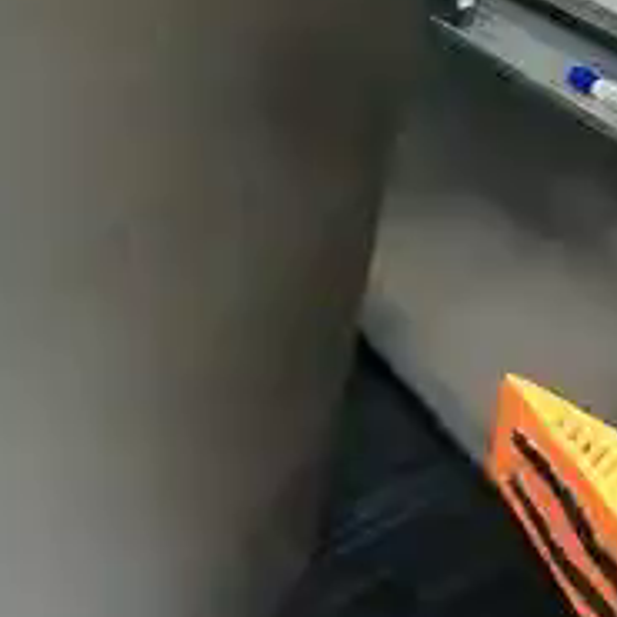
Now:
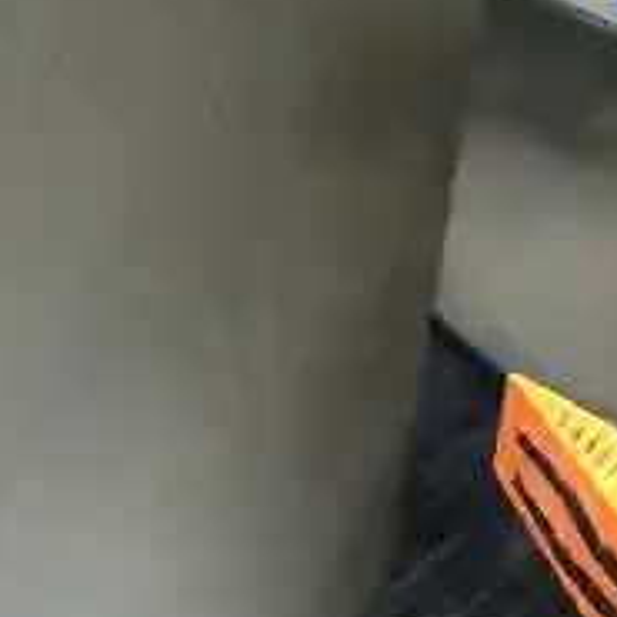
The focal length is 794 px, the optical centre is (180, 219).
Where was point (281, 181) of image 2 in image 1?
[208, 146]
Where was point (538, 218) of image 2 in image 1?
[489, 278]
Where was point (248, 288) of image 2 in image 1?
[172, 233]
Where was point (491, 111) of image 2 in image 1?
[458, 172]
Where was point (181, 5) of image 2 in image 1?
out of view
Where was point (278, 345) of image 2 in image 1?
[196, 296]
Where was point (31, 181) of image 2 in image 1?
out of view
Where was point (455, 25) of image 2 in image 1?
[383, 53]
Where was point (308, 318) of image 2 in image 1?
[227, 281]
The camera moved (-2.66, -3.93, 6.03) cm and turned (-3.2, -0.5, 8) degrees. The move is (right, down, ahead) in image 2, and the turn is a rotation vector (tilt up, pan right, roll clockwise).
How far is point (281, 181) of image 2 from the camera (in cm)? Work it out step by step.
In image 1: (208, 146)
Lens distortion: small
With the camera's turn undone = (208, 146) rotated by (3.2, 0.5, -8) degrees = (202, 97)
Shift in y = 97 - 181 = -84 px
Pixels from centre = 97 - 219 = -122 px
Depth = (focal length * move down - pixels from centre * move ahead) / shift = (794 * (-3.93) - (-122) * 6.03) / (-84) = (-3120.42 - (-735.66)) / (-84) = -2384.76 / (-84) = 28.4 cm
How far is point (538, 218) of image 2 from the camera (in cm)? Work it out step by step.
In image 1: (489, 278)
Lens distortion: small
With the camera's turn undone = (489, 278) rotated by (3.2, 0.5, -8) degrees = (499, 190)
Shift in x = 499 - 538 = -39 px
Pixels from centre = 499 - 180 = 319 px
Depth = (focal length * move right - pixels from centre * move ahead) / shift = (794 * (-2.66) - 319 * 6.03) / (-39) = (-2112.04 - 1923.57) / (-39) = -4035.61 / (-39) = 103.5 cm
